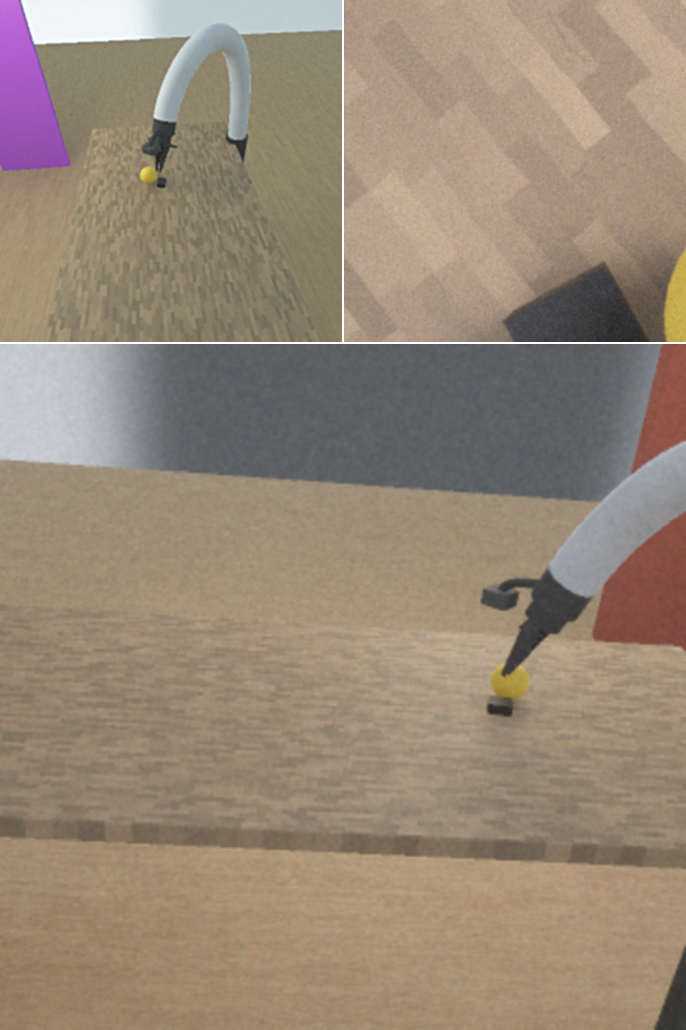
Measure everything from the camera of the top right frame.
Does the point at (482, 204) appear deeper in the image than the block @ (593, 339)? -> Yes.
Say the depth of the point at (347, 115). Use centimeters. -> 16.6
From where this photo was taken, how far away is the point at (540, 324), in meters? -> 0.135
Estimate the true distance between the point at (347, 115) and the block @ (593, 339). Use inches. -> 3.6
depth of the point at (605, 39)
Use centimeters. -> 15.5
